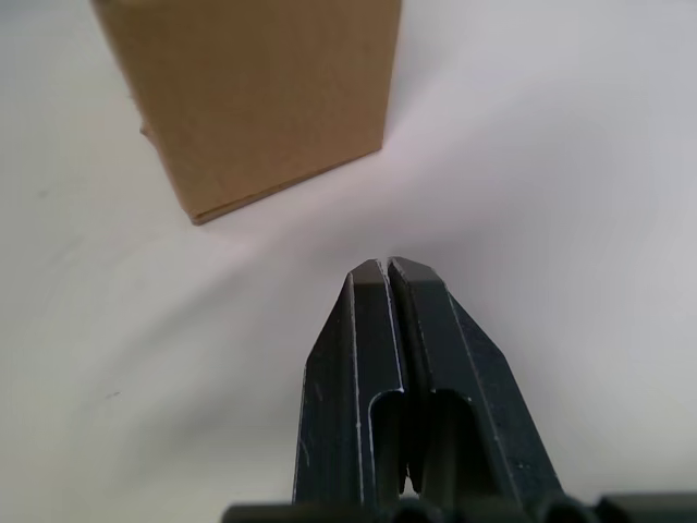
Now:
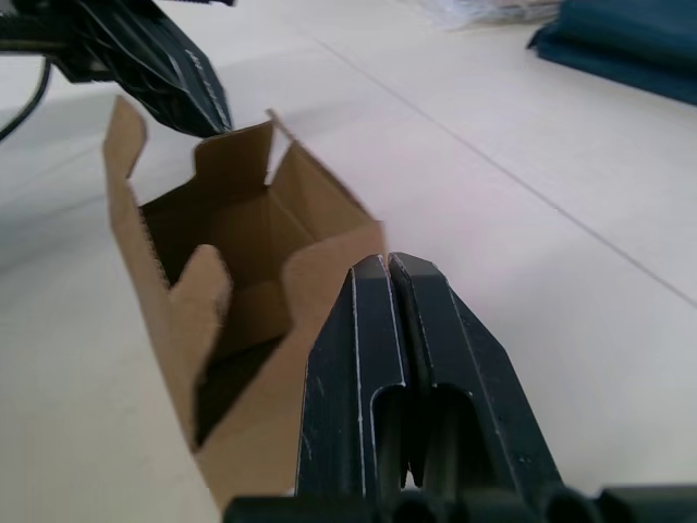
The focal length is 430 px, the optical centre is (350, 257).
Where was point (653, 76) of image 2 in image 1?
out of view
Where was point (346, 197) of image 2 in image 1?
out of view
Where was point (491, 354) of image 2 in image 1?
on the gripper
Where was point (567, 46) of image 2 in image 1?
out of view
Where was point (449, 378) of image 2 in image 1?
on the gripper
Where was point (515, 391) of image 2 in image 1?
on the gripper
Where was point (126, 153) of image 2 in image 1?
out of view
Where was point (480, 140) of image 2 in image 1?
out of view
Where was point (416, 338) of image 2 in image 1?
on the gripper
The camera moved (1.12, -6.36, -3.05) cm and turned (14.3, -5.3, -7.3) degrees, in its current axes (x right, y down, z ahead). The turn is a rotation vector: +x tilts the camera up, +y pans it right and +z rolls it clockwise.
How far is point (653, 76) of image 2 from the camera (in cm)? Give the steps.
Same point in image 1: out of view, so can't triangulate
Depth: about 39.0 cm
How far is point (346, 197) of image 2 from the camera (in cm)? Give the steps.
Same point in image 1: out of view, so can't triangulate
Depth: about 14.5 cm
